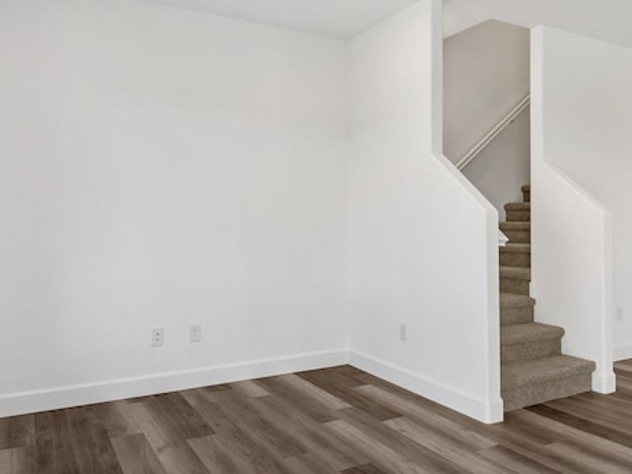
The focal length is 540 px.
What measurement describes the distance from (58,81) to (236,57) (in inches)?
47.5

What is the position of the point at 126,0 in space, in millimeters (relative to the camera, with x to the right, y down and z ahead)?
(-1231, -1536, 3455)

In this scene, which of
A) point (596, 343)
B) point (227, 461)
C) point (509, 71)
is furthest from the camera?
point (509, 71)

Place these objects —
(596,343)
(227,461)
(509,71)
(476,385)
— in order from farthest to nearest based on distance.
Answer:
(509,71), (596,343), (476,385), (227,461)

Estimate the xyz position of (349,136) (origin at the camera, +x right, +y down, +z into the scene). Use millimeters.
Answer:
(267, -812, 4337)

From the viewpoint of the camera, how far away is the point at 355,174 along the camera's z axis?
4281 millimetres

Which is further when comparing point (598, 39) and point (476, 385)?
point (598, 39)

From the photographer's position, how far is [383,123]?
3.93 meters

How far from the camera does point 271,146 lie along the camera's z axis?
4.00 m

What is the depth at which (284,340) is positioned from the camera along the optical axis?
4080 mm

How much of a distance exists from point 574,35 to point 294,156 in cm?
240

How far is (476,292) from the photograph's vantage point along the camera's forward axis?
3159 millimetres

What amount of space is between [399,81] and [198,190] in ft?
5.22

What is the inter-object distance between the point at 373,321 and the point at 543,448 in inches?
61.9

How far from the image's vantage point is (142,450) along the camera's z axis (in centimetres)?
271

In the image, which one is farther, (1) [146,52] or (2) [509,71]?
(2) [509,71]

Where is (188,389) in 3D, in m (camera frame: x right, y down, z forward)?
(-0.86, 1.02, 3.67)

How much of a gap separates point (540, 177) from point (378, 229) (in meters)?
1.30

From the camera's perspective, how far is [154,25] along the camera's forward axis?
11.6 ft

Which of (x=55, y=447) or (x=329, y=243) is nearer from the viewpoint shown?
(x=55, y=447)

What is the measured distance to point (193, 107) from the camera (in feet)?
12.1

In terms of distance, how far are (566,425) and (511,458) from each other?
660 millimetres

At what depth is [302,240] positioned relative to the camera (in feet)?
13.7
